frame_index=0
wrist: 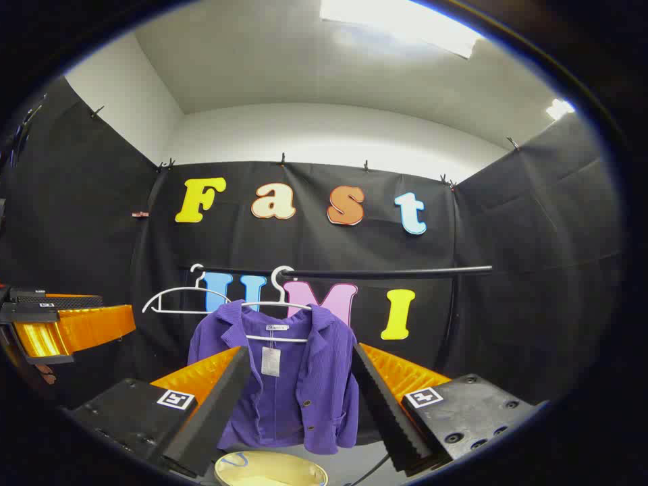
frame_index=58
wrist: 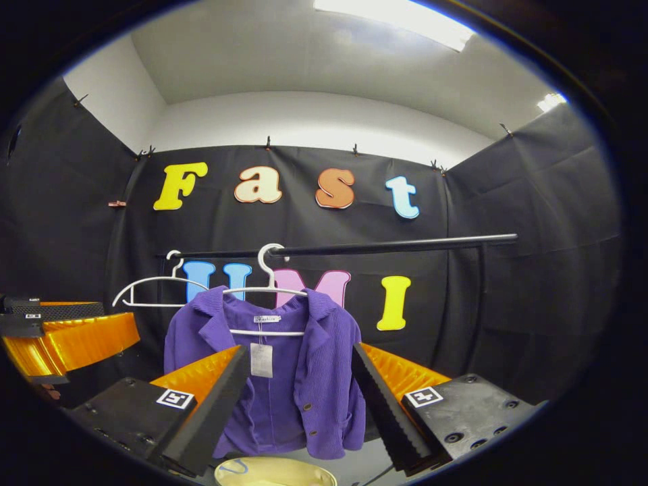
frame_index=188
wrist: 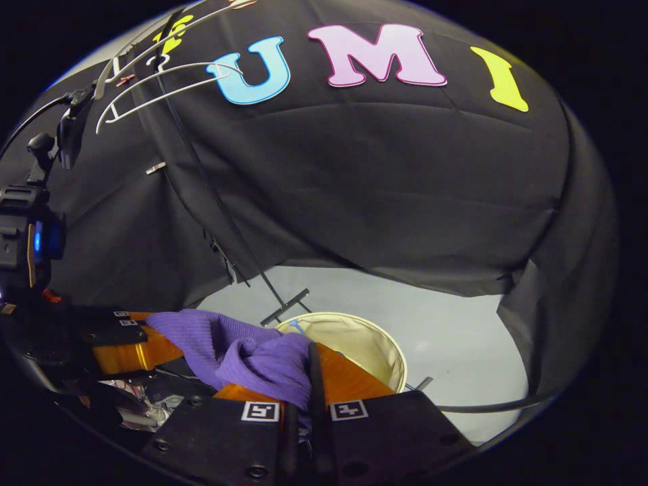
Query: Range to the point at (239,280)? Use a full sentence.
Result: As far as I can tell, the point at (239,280) is 111.5 cm from the camera.
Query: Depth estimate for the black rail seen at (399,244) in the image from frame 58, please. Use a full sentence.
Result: The black rail seen at (399,244) in the image from frame 58 has a depth from the camera of 29.0 cm.
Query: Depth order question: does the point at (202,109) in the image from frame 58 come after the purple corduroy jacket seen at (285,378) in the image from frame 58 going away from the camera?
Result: yes
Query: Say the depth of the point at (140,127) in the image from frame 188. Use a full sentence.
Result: The picture puts the point at (140,127) in the image from frame 188 at a depth of 56.0 cm.
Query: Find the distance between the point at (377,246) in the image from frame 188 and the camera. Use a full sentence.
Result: In camera coordinates, the point at (377,246) in the image from frame 188 has a depth of 84.1 cm.
